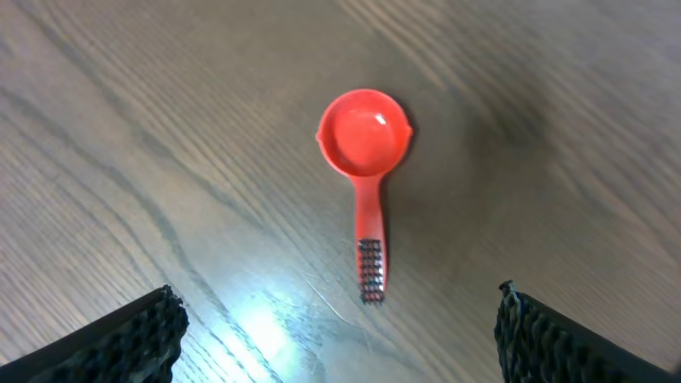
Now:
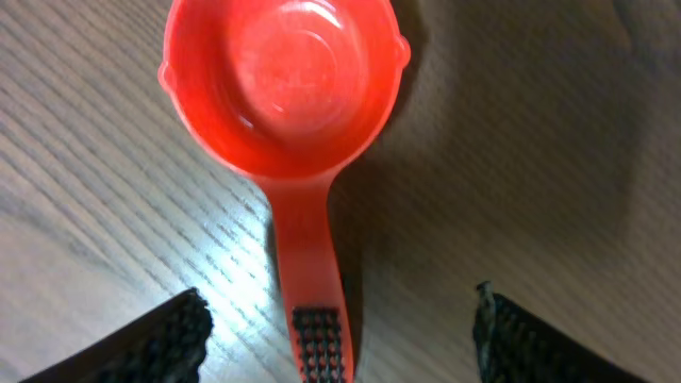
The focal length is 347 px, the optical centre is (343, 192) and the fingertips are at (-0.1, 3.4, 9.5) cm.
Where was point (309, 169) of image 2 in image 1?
[369, 173]
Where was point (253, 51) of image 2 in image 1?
[345, 131]
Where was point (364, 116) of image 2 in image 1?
[392, 156]
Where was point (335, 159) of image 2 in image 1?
[380, 170]
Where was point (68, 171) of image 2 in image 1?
[250, 180]
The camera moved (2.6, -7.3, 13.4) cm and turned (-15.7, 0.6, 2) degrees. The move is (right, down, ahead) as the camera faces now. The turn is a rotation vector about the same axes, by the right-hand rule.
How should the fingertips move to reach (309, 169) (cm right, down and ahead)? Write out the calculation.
Match in image 1: (369, 173)
Lens distortion: small
Without the rotation = (369, 173) rotated by (15.7, -0.6, -2) degrees = (364, 73)
Shift in y = 73 - 169 = -96 px
Pixels from centre = 73 - 192 = -119 px
Depth = (focal length * move down - pixels from centre * move ahead) / shift = (347 * (-7.3) - (-119) * 13.4) / (-96) = (-2533.1 - (-1594.6)) / (-96) = -938.5 / (-96) = 9.8 cm
Right of the camera = (x - centre x) * depth / focal length = (309 - 343) * 9.8 / 347 = -1.0 cm
Down from the camera = (y - centre y) * depth / focal length = (169 - 192) * 9.8 / 347 = -0.6 cm
From the fingertips = (right, down, depth) - fingertips = (-1.0, -0.6, 9.8) - (-0.1, 3.4, 9.5) = (-0.9, -4.0, 0.3) cm
Between the fingers? no
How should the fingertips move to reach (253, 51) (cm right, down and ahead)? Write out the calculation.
Match in image 1: (345, 131)
Lens distortion: small
Without the rotation = (345, 131) rotated by (15.7, -0.6, -2) degrees = (337, 25)
Shift in x = 337 - 253 = 84 px
Pixels from centre = 337 - 343 = -6 px
Depth = (focal length * move right - pixels from centre * move ahead) / shift = (347 * 2.6 - (-6) * 13.4) / 84 = (902.2 - (-80.4)) / 84 = 982.6 / 84 = 11.7 cm
Right of the camera = (x - centre x) * depth / focal length = (253 - 343) * 11.7 / 347 = -3.0 cm
Down from the camera = (y - centre y) * depth / focal length = (51 - 192) * 11.7 / 347 = -4.8 cm
From the fingertips = (right, down, depth) - fingertips = (-3.0, -4.8, 11.7) - (-0.1, 3.4, 9.5) = (-2.9, -8.2, 2.2) cm
Between the fingers? no
